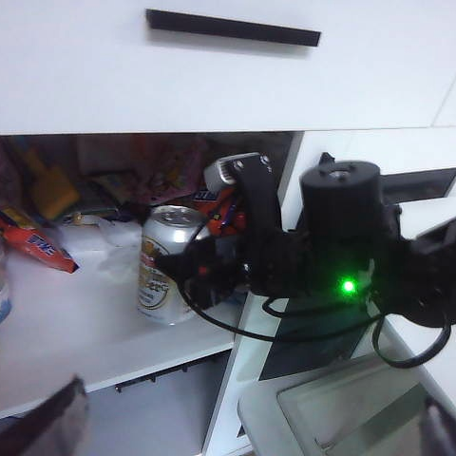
**Question:** Find: distance between gripper tips and the can at (171, 225). (in inches) Round it. Tell me briefly.
**Answer:** Measured from the fingertips, the can at (171, 225) is 14 in away.

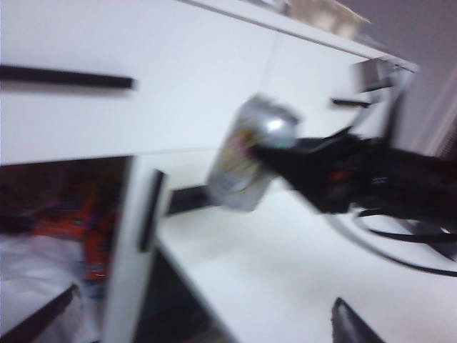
**Question:** Find: distance between gripper tips and the can at (238, 179). (in inches) Round it. Tell me briefly.
**Answer:** Measured from the fingertips, the can at (238, 179) is 9 in away.

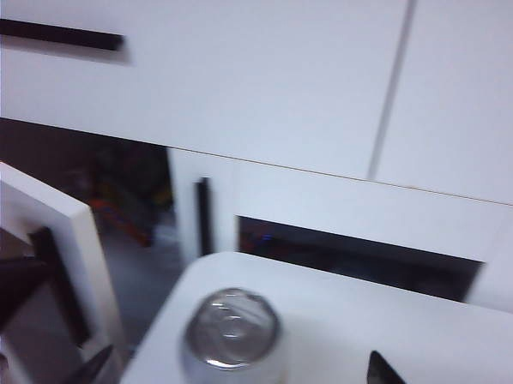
**Question:** Find: distance between gripper tips and the can at (233, 355). (in inches) Round it. Tell me briefly.
**Answer:** Measured from the fingertips, the can at (233, 355) is 5 in away.

